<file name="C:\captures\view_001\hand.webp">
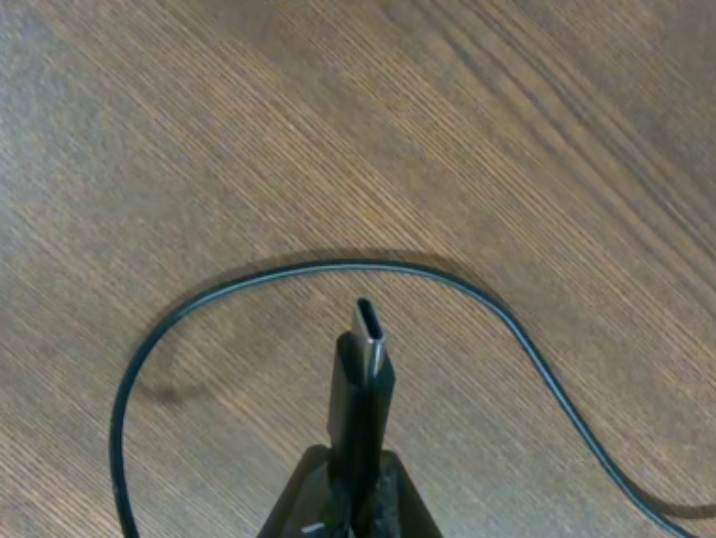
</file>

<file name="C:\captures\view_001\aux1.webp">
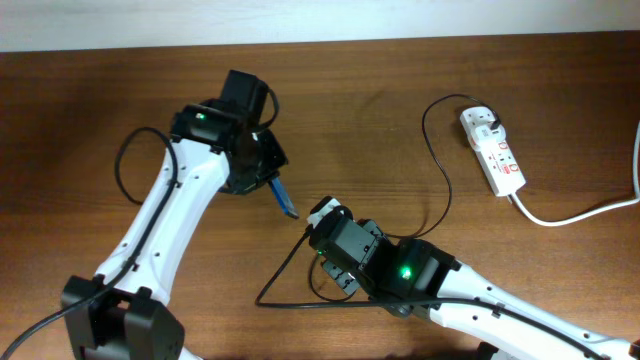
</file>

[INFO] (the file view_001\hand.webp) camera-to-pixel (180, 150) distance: 248 millimeters
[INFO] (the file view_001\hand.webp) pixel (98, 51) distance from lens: 246 millimeters
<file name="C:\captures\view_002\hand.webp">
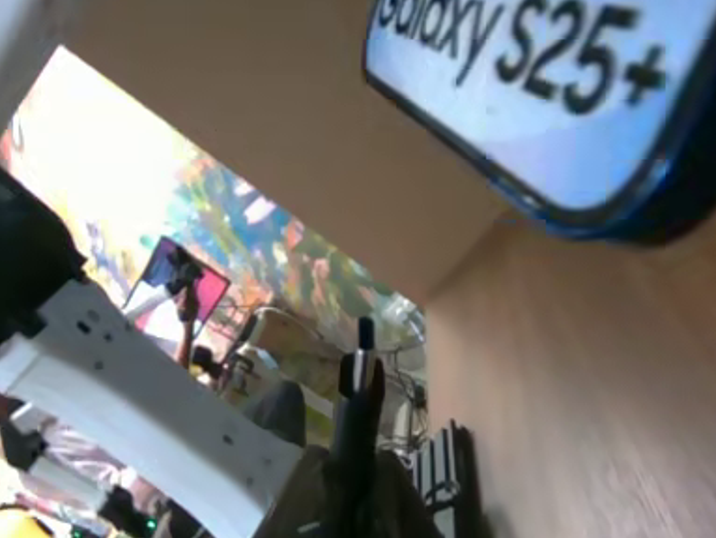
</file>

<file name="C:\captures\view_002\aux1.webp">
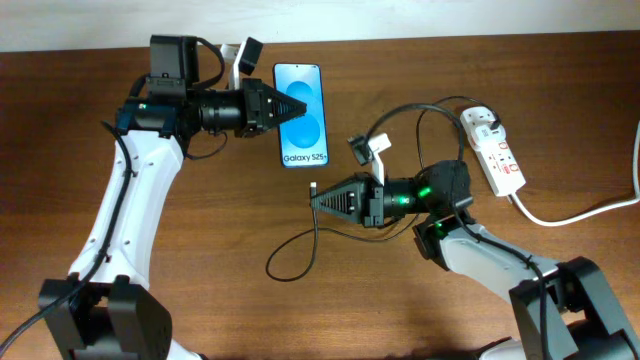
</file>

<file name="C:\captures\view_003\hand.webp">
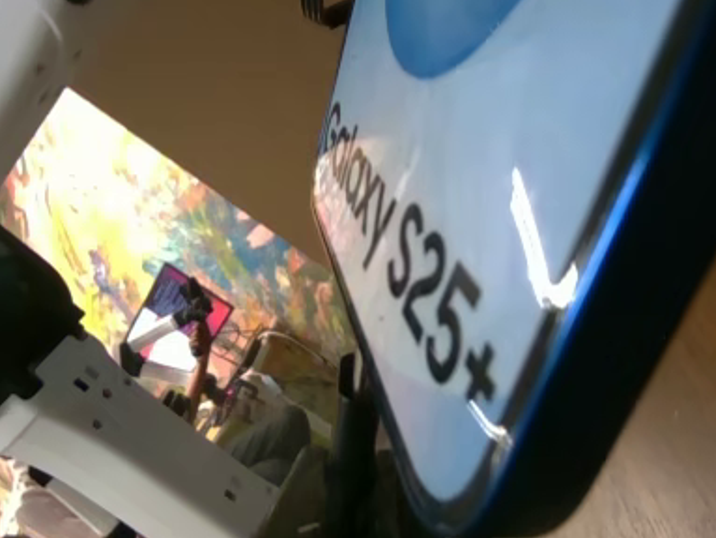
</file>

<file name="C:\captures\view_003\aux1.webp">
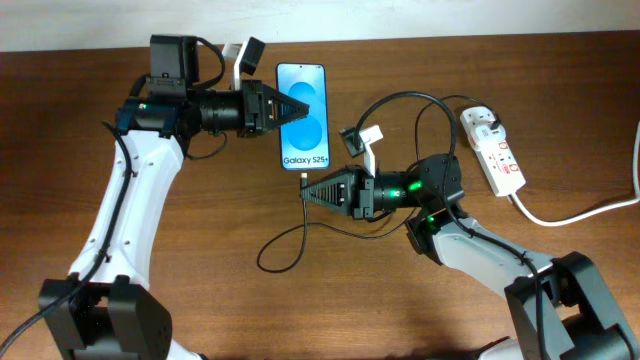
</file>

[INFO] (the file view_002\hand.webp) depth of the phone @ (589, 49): 49 millimeters
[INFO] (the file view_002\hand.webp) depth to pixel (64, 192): 2567 millimeters
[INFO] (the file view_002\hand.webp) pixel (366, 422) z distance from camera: 89 millimeters
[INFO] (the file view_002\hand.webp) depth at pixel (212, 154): 844 millimeters
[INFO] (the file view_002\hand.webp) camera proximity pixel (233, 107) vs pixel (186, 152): pixel (233, 107)
